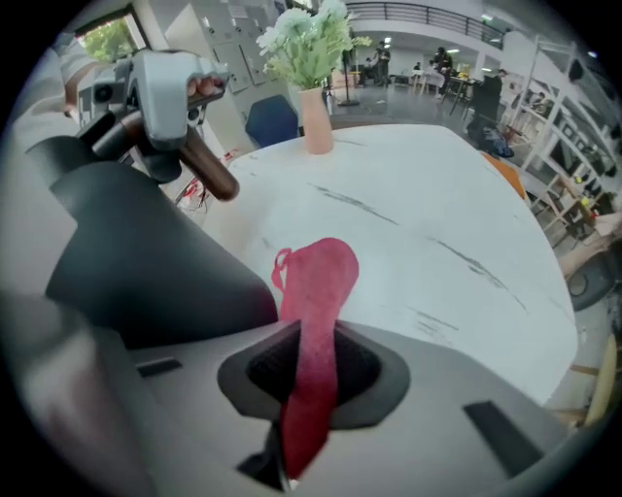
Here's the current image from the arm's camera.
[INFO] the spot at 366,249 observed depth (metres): 0.175
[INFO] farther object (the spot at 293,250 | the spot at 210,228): spot at 210,228
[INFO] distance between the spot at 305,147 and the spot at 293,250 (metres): 0.282
